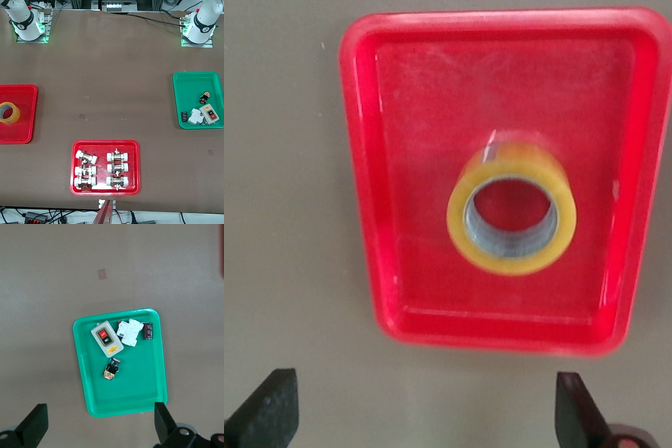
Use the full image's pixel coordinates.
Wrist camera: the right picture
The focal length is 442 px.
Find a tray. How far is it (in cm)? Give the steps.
Location: (435, 96)
Opposite edges: (508, 11), (508, 350)
Span in pixels = 350 - 11 = 339 px
Actual span ~ 32.9 cm
Depth = focal length * actual span / span in pixels = 442 * 32.9 / 339 = 42.9 cm
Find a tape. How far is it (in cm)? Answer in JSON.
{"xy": [459, 221], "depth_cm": 39.1}
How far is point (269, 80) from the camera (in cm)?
40.8
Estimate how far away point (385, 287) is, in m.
0.467
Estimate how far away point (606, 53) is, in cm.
35.8
